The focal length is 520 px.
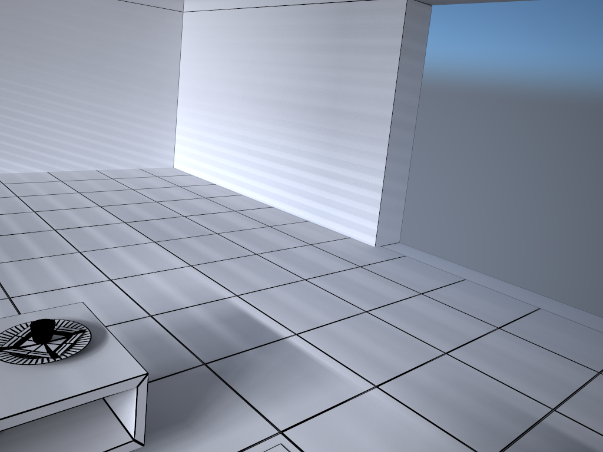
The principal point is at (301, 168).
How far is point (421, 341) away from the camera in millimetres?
3047

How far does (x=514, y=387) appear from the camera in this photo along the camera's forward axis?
8.72ft

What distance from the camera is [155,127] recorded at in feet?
24.0

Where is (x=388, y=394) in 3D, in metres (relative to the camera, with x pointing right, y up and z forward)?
(0.42, -1.08, 2.49)

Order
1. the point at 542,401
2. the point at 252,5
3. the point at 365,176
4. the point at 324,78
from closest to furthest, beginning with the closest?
the point at 542,401, the point at 365,176, the point at 324,78, the point at 252,5

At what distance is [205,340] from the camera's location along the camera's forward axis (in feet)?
9.21

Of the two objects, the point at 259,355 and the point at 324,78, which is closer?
the point at 259,355

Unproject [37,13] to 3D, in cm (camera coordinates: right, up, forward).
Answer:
(-309, 181, 608)

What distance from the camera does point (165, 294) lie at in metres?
3.33

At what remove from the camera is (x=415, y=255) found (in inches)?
184

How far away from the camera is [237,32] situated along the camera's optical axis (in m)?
6.31

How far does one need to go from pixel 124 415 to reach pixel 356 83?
3651 mm

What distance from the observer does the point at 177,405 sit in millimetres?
2241

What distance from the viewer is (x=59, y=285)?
10.8 feet

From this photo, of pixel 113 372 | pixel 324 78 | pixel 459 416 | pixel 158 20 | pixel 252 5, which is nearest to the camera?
pixel 113 372

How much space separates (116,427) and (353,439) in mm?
938

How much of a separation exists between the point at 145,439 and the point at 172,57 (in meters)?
6.01

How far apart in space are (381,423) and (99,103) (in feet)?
18.8

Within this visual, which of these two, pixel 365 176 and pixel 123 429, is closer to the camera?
pixel 123 429

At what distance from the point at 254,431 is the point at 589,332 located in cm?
244

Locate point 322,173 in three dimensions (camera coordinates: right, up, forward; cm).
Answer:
(22, -5, 527)

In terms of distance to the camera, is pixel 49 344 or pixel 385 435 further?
pixel 385 435

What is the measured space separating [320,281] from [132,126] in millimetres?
4336
